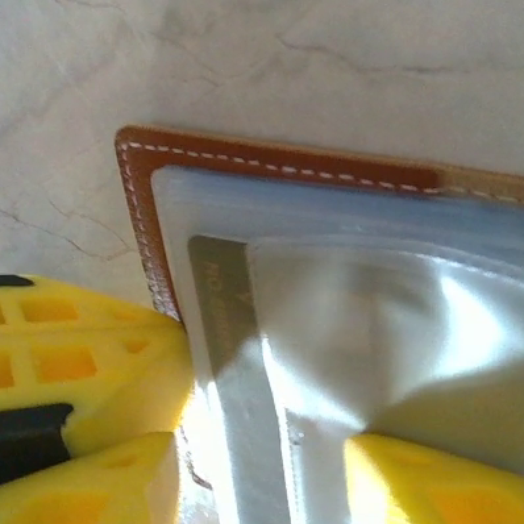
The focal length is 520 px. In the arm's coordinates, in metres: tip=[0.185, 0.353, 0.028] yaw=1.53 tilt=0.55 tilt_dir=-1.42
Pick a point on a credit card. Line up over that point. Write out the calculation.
Credit card: at (227, 341)
Going straight down, the gripper lands at: (291, 419)
Offset right in the image ≈ -0.016 m
Offset up in the image ≈ 0.012 m
Image right, in the arm's axes = (cos(yaw), sin(yaw)) = (cos(1.53), sin(1.53)) = (0.041, 0.999)
Image up, in the arm's axes = (-sin(yaw), cos(yaw)) = (-0.999, 0.041)
Move = offset right × image right + offset up × image up = -0.016 × (0.041, 0.999) + 0.012 × (-0.999, 0.041) = (-0.013, -0.015) m
Goal = tip + move = (0.185, 0.353) + (-0.013, -0.015) = (0.172, 0.338) m
Length of the move = √((-0.013)² + (-0.015)²) = 0.01985 m
Lined up before moving (within 0.02 m)? 0.01985 < 0.02, so yes
